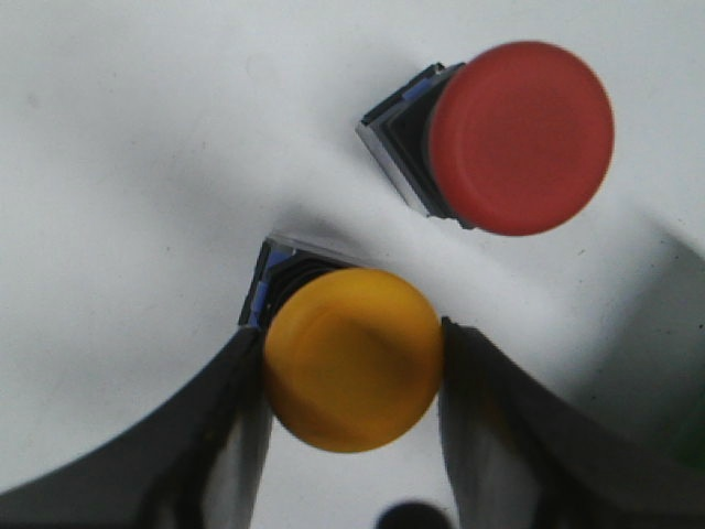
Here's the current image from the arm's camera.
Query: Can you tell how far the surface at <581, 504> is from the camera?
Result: Estimated at 6.1 centimetres.
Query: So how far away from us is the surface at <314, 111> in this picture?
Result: Approximately 17.2 centimetres.
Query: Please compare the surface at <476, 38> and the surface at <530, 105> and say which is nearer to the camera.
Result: The surface at <530, 105> is nearer.
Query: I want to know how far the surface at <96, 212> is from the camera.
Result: 16.5 centimetres from the camera.
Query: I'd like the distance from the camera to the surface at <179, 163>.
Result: 16.7 centimetres or so.
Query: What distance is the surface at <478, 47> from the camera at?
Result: It's about 17.9 centimetres away.
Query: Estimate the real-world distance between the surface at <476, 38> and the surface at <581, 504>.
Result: That's roughly 15.1 centimetres.
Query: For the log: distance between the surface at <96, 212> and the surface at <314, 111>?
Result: Straight line: 7.4 centimetres.
